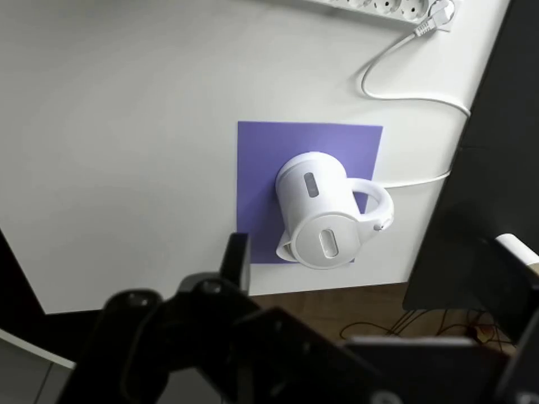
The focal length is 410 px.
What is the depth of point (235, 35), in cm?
62.8
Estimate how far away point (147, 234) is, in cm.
82.0
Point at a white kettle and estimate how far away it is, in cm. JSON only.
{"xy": [329, 229], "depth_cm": 65.2}
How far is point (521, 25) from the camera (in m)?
0.655
